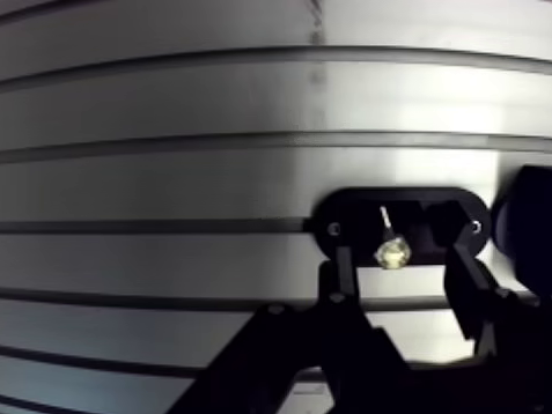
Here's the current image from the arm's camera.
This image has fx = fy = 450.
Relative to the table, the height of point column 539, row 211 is 3cm.
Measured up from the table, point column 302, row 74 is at 0cm.
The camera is 25cm above the table.
